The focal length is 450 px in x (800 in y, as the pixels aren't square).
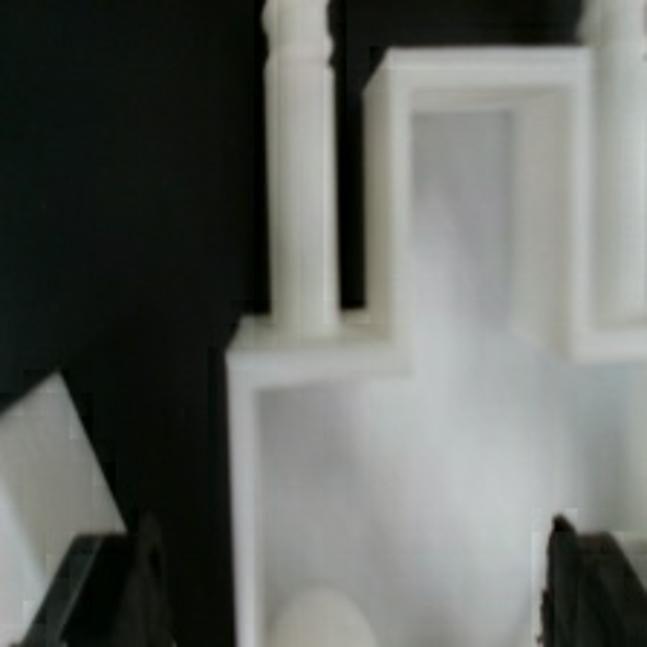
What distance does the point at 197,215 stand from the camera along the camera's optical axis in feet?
0.360

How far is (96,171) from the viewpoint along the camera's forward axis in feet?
0.352

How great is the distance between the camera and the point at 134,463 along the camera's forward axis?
113 mm

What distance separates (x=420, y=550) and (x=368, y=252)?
0.047 metres

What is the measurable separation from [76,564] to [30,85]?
0.068 meters

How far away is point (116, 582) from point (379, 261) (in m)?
0.059

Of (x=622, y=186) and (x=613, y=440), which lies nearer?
(x=622, y=186)

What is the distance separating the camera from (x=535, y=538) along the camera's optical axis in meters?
0.122

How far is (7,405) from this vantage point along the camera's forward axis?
0.359 feet

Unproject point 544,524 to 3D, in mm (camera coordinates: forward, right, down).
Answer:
(122, 58, 31)

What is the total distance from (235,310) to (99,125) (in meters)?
0.039

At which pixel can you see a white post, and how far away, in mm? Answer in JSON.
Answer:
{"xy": [298, 145], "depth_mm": 93}

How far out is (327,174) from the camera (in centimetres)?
9.5

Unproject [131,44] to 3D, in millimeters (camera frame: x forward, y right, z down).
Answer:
(106, -46, -36)

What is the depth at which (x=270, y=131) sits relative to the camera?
97 millimetres

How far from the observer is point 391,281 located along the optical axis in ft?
0.288
